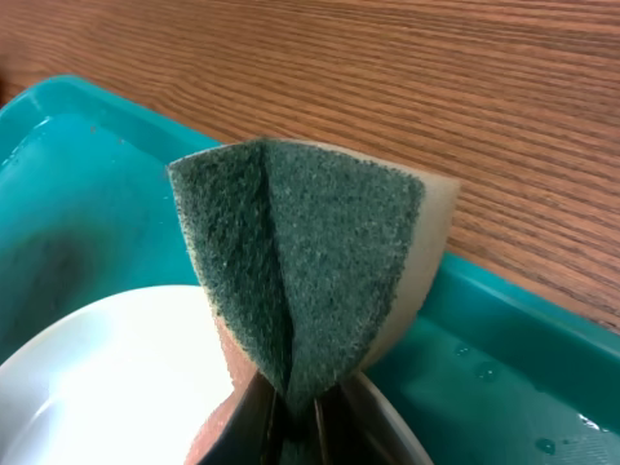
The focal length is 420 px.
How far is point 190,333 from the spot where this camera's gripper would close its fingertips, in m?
0.049

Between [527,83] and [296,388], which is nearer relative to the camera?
[296,388]

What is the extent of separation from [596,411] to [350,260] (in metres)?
0.072

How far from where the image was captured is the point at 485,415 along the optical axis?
0.105m

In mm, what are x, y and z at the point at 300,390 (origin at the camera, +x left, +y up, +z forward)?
(2, -28, 75)

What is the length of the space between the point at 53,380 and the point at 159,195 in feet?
0.269

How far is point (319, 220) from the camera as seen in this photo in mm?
74

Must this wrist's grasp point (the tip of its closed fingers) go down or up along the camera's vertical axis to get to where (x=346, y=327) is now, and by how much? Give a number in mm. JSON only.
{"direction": "up", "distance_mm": 18}

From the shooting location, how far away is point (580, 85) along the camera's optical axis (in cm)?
13.8

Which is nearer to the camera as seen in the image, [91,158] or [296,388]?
[296,388]

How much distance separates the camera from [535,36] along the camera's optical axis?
0.498 ft

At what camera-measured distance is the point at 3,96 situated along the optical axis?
0.289 metres

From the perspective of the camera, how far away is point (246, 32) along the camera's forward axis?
216 mm

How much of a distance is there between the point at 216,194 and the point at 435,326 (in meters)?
0.075

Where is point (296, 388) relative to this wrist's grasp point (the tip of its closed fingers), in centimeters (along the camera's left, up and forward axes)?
(-0.2, 0.6, -1.9)

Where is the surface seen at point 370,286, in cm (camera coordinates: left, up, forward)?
(-1.0, -0.9, 7.1)

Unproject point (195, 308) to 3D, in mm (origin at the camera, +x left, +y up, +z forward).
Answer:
(34, -23, 125)

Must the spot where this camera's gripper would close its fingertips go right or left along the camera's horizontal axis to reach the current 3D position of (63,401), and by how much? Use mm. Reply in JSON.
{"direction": "left", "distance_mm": 84}

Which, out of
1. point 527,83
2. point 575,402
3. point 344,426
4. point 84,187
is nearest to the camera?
point 344,426

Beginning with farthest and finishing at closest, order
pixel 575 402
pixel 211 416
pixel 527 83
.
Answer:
pixel 527 83 → pixel 211 416 → pixel 575 402

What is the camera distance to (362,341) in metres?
0.073

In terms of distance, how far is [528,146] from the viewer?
13.5 cm

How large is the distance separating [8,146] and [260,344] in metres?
0.250

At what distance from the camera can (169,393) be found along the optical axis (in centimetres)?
13.4

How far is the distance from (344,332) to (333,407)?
0.041ft

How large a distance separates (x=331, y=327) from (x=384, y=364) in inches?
2.05

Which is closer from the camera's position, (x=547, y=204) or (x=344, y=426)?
(x=344, y=426)
